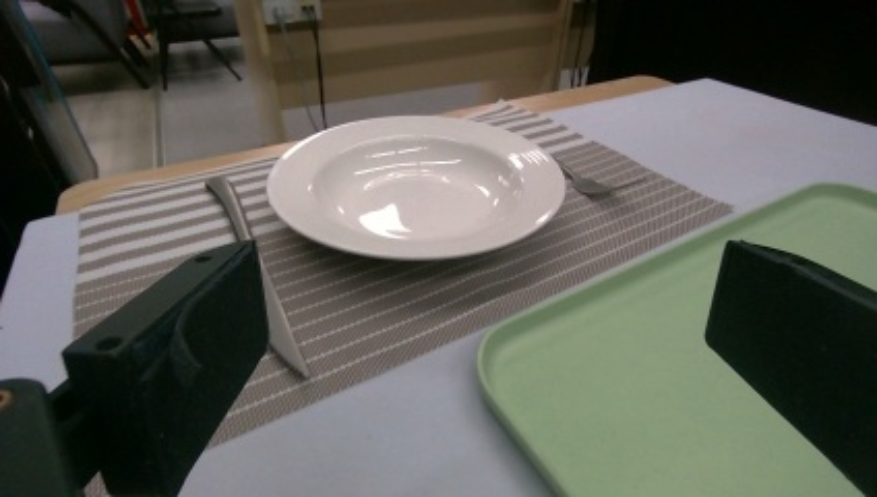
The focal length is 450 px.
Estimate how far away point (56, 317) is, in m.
0.252
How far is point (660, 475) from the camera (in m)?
0.183
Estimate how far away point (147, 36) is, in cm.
324.6
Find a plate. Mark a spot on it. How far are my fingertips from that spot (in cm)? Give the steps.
Where the fingertips would meet: pixel (479, 274), depth ≈ 11.2 cm
Plate: pixel (414, 181), depth ≈ 36.9 cm
Ahead = object depth − fingertip depth = 36.9 − 11.2 = 25.7 cm
Right of the fingertips ≈ -2.8 cm
Down from the fingertips ≈ -6.1 cm
Distance = √(ahead² + right² + down²) = √(25.7² + (-2.8)² + (-6.1)²) = 26.6 cm
